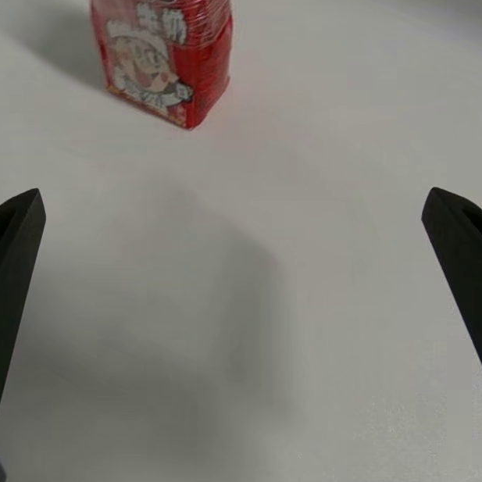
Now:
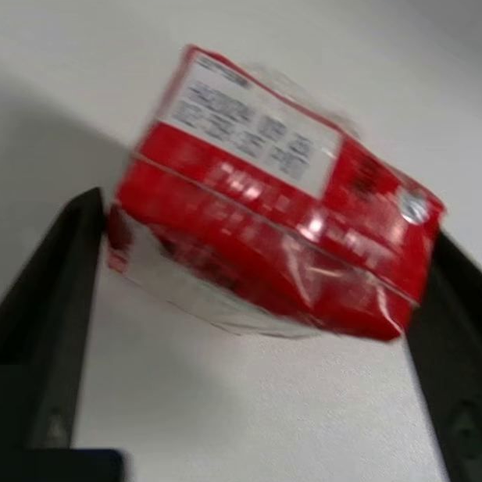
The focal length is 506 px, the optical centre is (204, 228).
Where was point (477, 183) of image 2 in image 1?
[375, 39]
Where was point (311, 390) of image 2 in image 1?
[240, 163]
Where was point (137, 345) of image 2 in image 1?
[120, 134]
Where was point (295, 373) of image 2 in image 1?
[229, 152]
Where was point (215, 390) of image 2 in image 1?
[170, 161]
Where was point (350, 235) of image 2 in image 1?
out of view
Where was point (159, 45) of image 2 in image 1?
out of view
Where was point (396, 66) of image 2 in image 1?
out of view
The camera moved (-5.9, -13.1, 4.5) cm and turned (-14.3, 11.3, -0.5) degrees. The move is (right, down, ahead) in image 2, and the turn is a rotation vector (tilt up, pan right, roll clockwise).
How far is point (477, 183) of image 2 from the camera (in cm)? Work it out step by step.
Same point in image 1: (375, 39)
Lens distortion: small
With the camera's turn undone = (375, 39) rotated by (14.3, -11.3, 0.5) degrees = (287, -108)
Shift in y = -108 - 183 = -291 px
Pixels from centre = -108 - 228 = -336 px
Depth = (focal length * move down - pixels from centre * move ahead) / shift = (506 * (-13.1) - (-336) * 4.5) / (-291) = (-6628.6 - (-1512)) / (-291) = -5116.6 / (-291) = 17.6 cm
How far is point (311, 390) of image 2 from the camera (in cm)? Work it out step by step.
Same point in image 1: (240, 163)
Lens distortion: small
With the camera's turn undone = (240, 163) rotated by (14.3, -11.3, 0.5) degrees = (140, 26)
Shift in y = 26 - 390 = -364 px
Pixels from centre = 26 - 228 = -202 px
Depth = (focal length * move down - pixels from centre * move ahead) / shift = (506 * (-13.1) - (-202) * 4.5) / (-364) = (-6628.6 - (-909)) / (-364) = -5719.6 / (-364) = 15.7 cm
